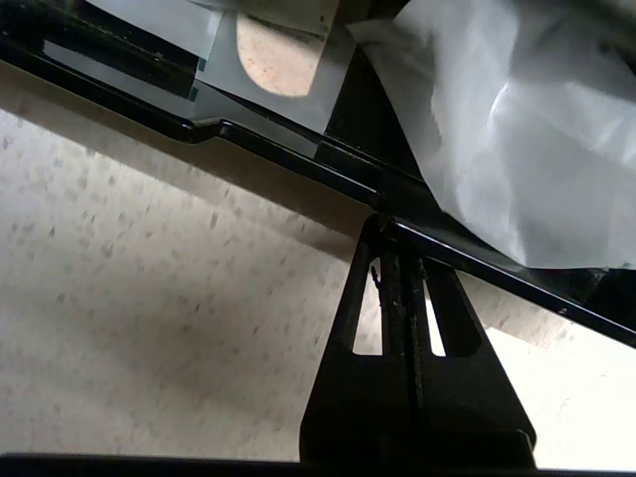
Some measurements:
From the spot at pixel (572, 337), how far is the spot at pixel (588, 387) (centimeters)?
2.8 centimeters

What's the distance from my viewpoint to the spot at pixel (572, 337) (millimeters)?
158 millimeters

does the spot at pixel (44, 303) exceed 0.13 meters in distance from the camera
Yes

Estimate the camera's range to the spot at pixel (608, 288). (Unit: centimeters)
12.1 centimeters

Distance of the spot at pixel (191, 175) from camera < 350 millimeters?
Yes

